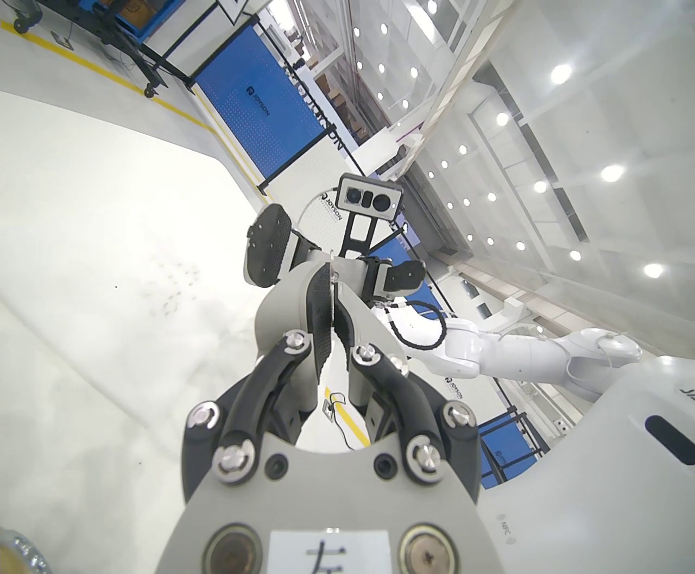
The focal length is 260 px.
the point at (567, 532) rearward offset from the point at (134, 539): 109 mm
dist the point at (76, 320) to the point at (497, 282): 7176 mm
farther target (the point at (576, 550), the point at (497, 282)): The point at (497, 282)
the point at (149, 214) camera depth: 351 mm
nearer of the point at (76, 320) and the point at (598, 299): The point at (76, 320)
3D dist the point at (567, 532) to the point at (134, 539): 458 mm
